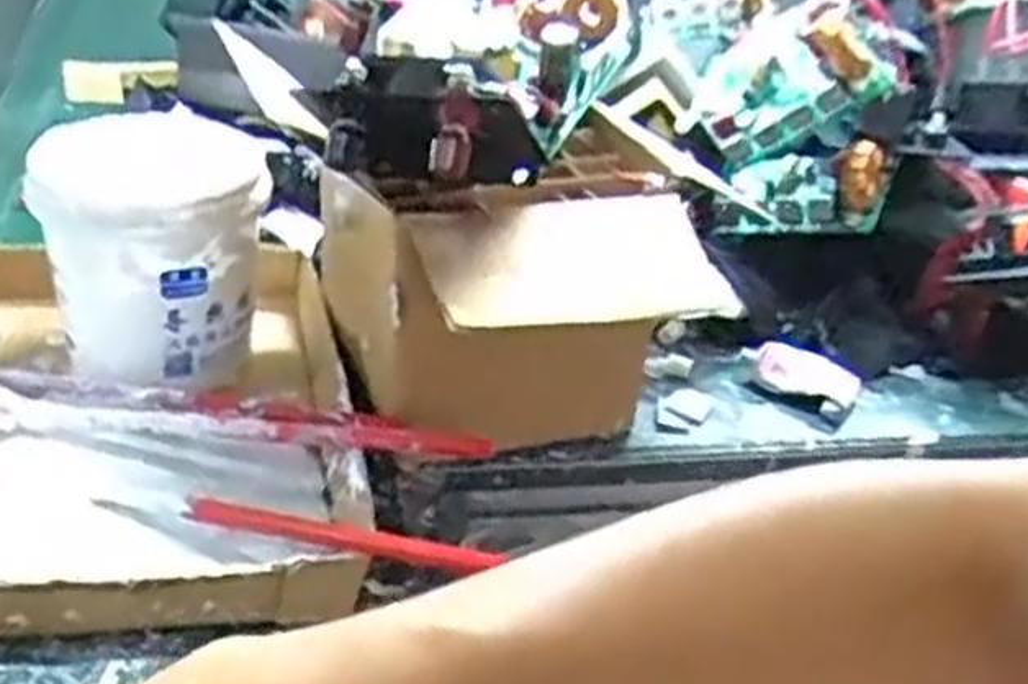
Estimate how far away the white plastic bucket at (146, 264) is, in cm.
65.8
